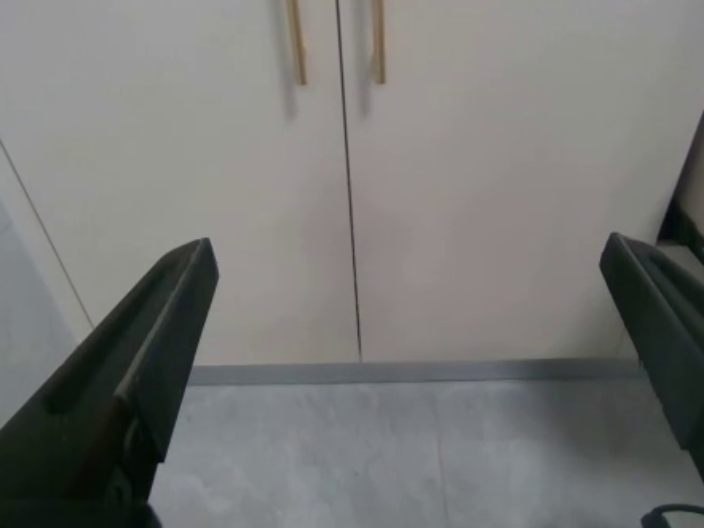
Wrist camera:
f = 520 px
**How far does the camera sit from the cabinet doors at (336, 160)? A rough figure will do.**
Somewhere near 62 centimetres.

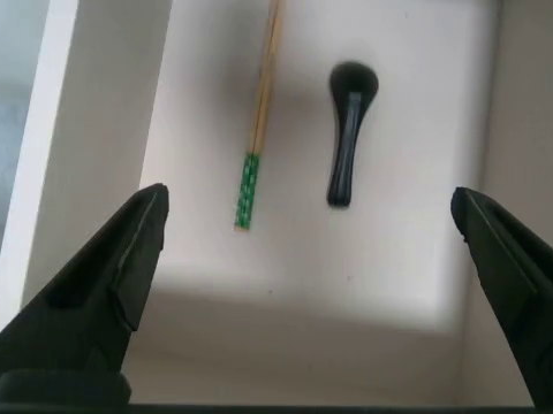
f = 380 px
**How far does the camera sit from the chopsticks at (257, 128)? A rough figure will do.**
Somewhere near 38 centimetres.

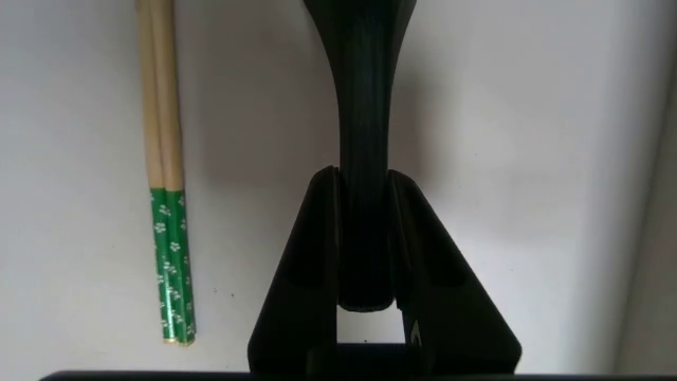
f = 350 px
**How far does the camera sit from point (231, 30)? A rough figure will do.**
Somewhere near 15 centimetres.

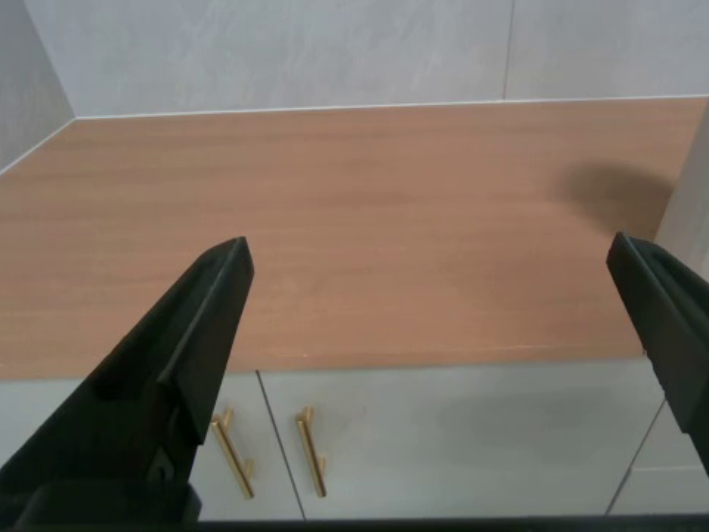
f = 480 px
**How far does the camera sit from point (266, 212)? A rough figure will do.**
Somewhere near 60 centimetres.

